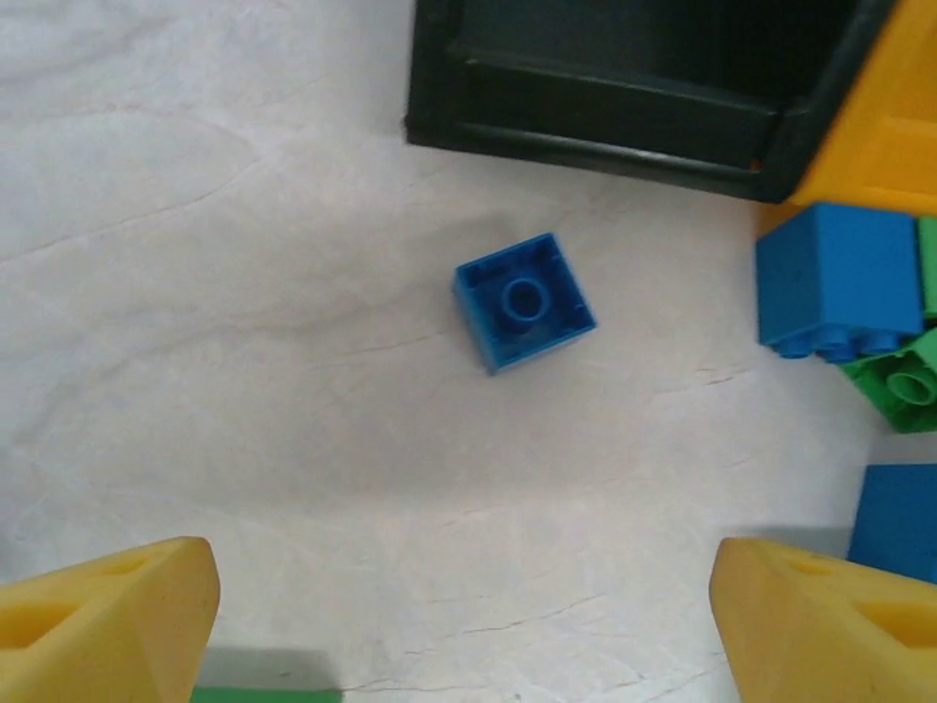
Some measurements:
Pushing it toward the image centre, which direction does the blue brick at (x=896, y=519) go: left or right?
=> left
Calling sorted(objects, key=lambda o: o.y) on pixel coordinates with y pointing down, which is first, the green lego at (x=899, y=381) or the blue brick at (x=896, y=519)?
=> the green lego
